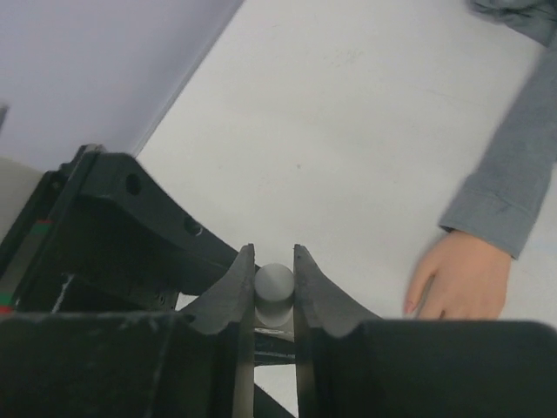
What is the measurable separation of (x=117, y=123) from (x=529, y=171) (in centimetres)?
65.9

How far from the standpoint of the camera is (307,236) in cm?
45.0

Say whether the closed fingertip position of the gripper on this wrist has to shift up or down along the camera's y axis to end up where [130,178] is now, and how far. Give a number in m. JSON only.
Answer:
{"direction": "up", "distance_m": 0.030}

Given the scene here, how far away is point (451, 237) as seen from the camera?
36.3cm

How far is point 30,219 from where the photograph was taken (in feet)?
0.347

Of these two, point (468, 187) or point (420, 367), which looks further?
point (468, 187)

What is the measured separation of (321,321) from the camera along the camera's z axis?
70 millimetres

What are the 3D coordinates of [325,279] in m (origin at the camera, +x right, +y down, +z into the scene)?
(0.014, 0.020, 0.102)

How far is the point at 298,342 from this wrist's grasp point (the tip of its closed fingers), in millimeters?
61

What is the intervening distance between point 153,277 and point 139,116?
62.0 centimetres

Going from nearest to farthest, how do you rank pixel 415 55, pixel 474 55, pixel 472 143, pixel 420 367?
pixel 420 367 → pixel 472 143 → pixel 474 55 → pixel 415 55

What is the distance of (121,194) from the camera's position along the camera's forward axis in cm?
11.3

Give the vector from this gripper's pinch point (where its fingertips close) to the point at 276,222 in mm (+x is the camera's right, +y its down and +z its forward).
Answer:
(-3, -5, 323)

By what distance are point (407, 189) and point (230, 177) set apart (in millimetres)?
259

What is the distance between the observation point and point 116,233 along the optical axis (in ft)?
0.414

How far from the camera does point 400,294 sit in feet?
1.275

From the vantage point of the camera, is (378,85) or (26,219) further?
(378,85)

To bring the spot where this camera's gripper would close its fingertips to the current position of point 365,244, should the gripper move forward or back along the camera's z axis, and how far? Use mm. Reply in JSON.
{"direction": "forward", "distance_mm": 271}

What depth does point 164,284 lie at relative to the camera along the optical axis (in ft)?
0.529

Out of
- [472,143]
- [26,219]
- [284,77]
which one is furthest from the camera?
[284,77]

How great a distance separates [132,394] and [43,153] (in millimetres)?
670

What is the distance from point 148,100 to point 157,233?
64.5 centimetres

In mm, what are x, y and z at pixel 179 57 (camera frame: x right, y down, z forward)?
(-207, -322, 699)

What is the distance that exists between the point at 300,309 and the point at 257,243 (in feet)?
1.271

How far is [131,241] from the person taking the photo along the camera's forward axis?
134 millimetres

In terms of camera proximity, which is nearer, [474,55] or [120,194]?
[120,194]

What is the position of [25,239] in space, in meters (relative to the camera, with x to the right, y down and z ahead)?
(-0.077, 0.008, 0.102)
